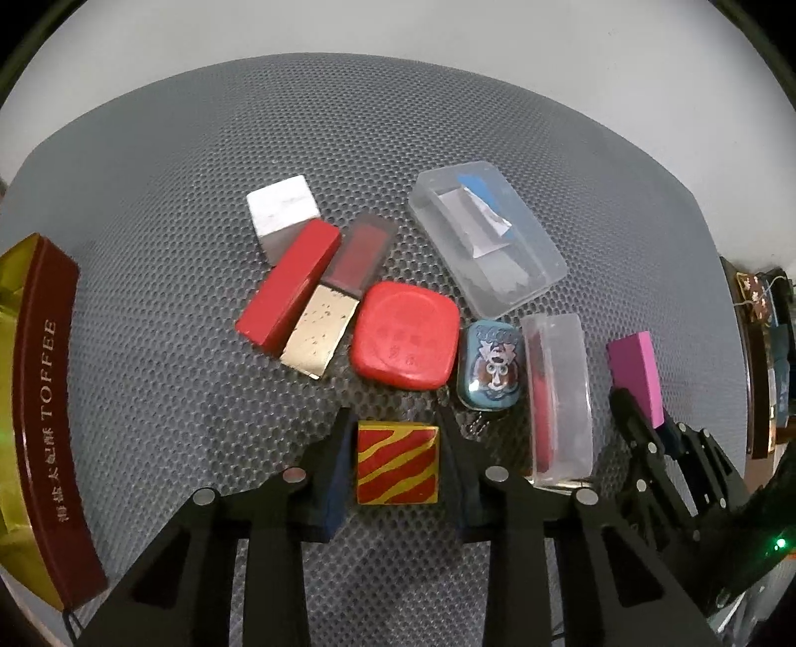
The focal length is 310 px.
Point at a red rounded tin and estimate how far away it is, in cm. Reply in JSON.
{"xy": [404, 334], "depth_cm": 14.4}
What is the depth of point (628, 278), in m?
0.210
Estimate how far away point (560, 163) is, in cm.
23.1
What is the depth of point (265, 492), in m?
0.069
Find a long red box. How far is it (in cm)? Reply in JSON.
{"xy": [288, 280], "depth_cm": 13.5}
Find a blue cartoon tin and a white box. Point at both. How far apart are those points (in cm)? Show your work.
Blue cartoon tin: pixel (491, 367), depth ≈ 15.3 cm
White box: pixel (283, 208), depth ≈ 14.2 cm
Gap across the image ≈ 13.5 cm
Depth gap = 15.3 - 14.2 = 1.1 cm
Straight-line distance = √(gap across the image² + depth gap²) = √(13.5² + 1.1²) = 13.5 cm
